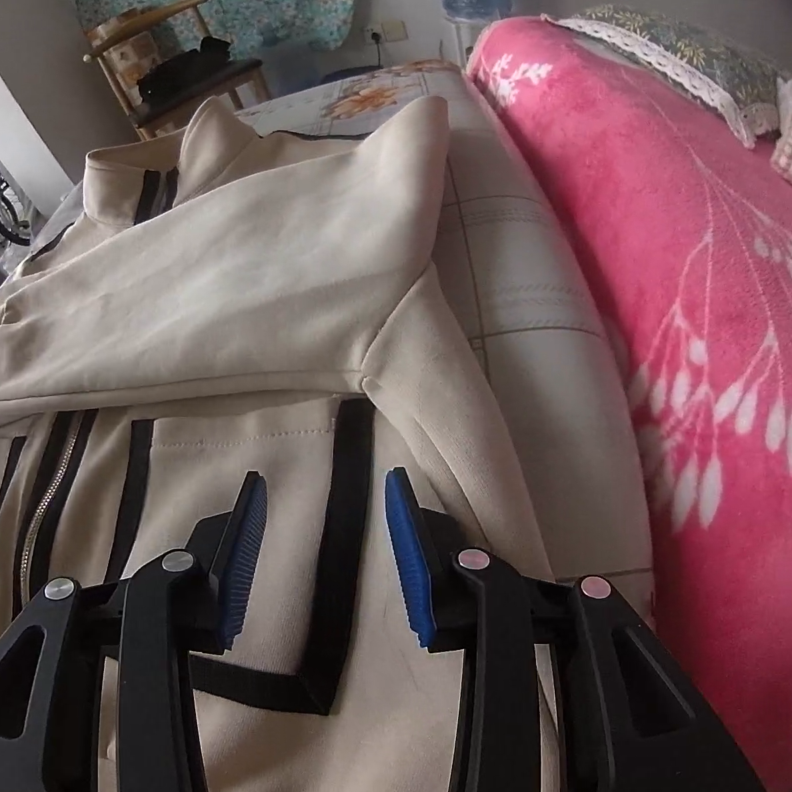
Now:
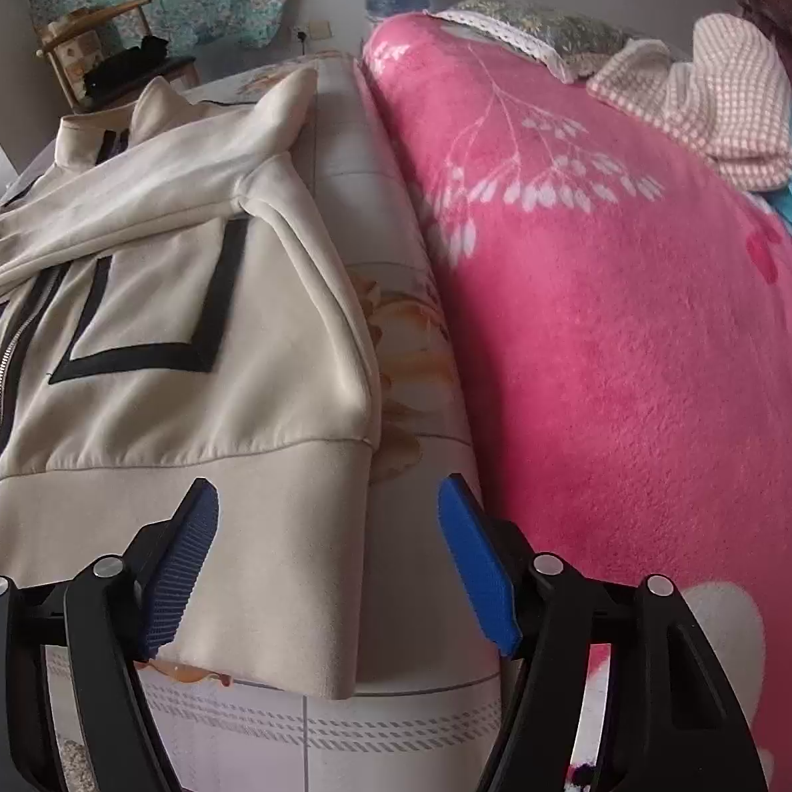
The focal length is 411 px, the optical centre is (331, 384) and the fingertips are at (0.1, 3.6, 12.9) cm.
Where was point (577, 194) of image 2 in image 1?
out of view
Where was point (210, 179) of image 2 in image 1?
[305, 325]
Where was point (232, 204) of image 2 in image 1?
[348, 379]
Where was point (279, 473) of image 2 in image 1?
out of view
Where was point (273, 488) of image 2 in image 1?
out of view
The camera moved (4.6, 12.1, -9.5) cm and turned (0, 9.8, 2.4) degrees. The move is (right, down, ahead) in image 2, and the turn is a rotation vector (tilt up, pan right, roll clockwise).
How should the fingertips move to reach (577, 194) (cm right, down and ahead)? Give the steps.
Match in image 1: out of view, so can't triangulate
Depth ≈ 19.1 cm
Right of the camera ≈ 14.4 cm
Down from the camera ≈ -11.1 cm
Offset = (right, down, depth) - fingertips = (14.4, -11.1, 19.1) - (0.1, 3.6, 12.9) = (14.3, -14.7, 6.2) cm
Would the fingertips close on that exact spot? no
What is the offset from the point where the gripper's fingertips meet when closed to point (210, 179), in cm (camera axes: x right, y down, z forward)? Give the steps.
Match in image 1: (305, 325)
Lens distortion: too large to triangulate
Depth ≈ 25.3 cm
Right of the camera ≈ -8.4 cm
Down from the camera ≈ -14.3 cm
Offset = (right, down, depth) - fingertips = (-8.4, -14.3, 25.3) - (0.1, 3.6, 12.9) = (-8.5, -17.9, 12.4) cm
Would the fingertips close on that exact spot? no
